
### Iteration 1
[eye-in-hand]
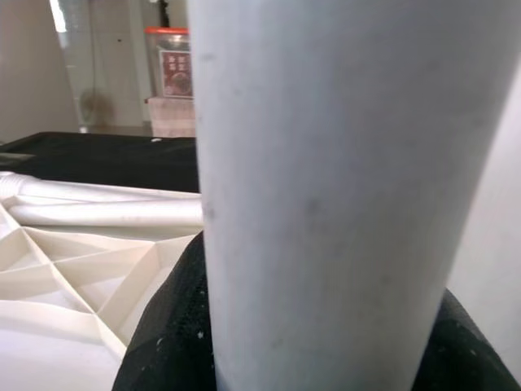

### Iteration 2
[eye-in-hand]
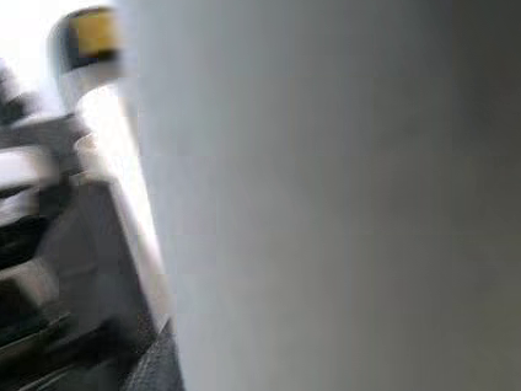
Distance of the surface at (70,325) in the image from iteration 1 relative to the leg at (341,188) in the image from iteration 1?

approximately 34.4 cm

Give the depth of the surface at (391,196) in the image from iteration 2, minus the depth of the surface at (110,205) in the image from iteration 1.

-46.5 cm

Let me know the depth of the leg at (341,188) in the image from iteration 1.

approximately 5.0 cm

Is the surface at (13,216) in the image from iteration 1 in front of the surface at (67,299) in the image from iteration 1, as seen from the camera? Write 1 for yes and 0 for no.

0

